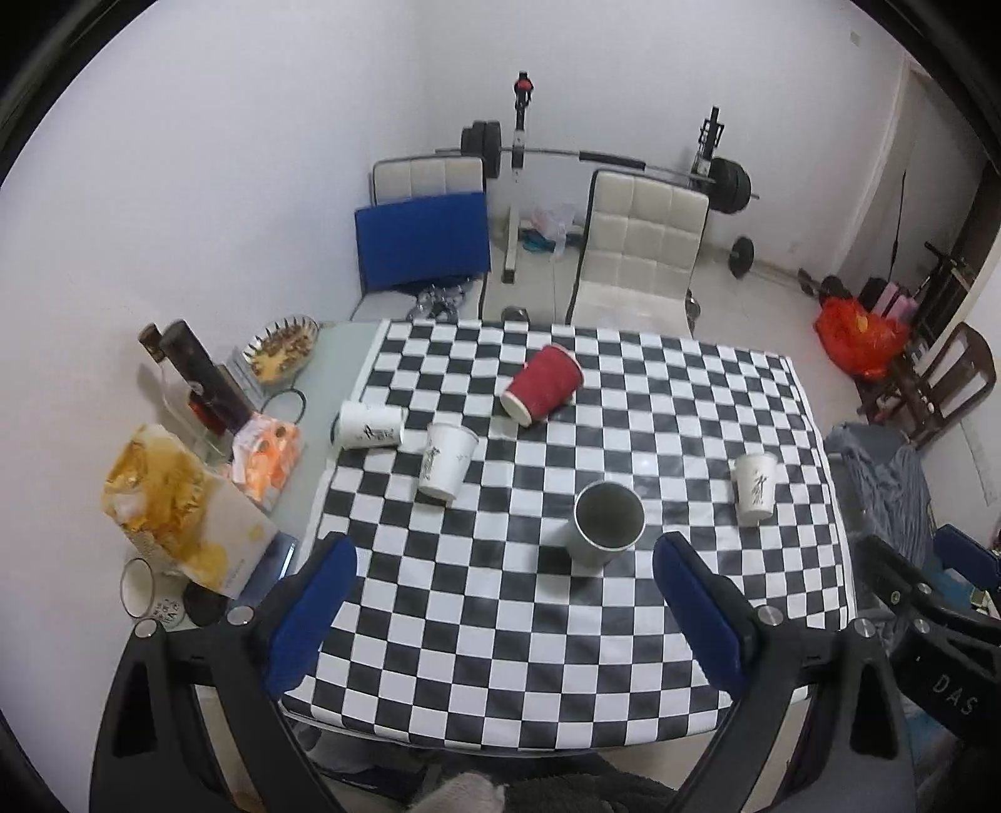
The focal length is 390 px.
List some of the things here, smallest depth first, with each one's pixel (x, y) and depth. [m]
1. dark glass bottle: [179, 343]; 0.369 m
2. gray metal cup: [607, 520]; 0.447 m
3. white paper cup: [755, 473]; 0.480 m
4. white paper cup: [450, 448]; 0.499 m
5. white paper cup: [360, 424]; 0.521 m
6. red paper cup: [552, 376]; 0.559 m
7. snack bowl: [278, 353]; 0.665 m
8. white chair: [643, 234]; 1.112 m
9. blue board: [429, 239]; 1.167 m
10. barbell: [727, 186]; 1.429 m

